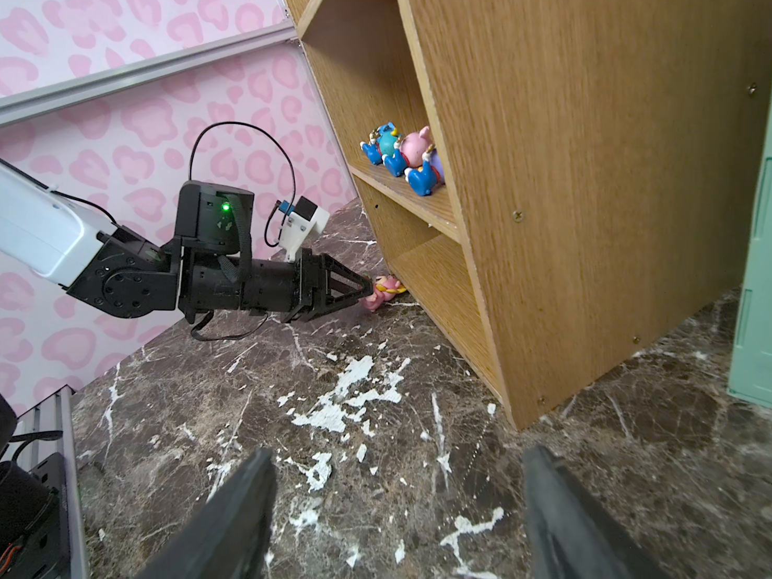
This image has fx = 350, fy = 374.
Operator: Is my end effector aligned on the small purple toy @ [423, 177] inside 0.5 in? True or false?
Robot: False.
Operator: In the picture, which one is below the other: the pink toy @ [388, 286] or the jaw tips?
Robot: The jaw tips appear below the pink toy @ [388, 286] in the picture.
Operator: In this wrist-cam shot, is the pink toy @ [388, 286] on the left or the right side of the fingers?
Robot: My answer: left.
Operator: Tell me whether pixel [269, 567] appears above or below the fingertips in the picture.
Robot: In the picture, pixel [269, 567] is below the fingertips.
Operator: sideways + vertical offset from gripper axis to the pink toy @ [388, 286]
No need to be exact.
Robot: You'd move 2 cm left and 15 cm down.
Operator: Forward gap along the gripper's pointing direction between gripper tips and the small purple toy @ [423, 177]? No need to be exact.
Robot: It's 19 cm.
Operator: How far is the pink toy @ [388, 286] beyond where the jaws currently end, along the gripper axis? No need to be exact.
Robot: 36 cm ahead.
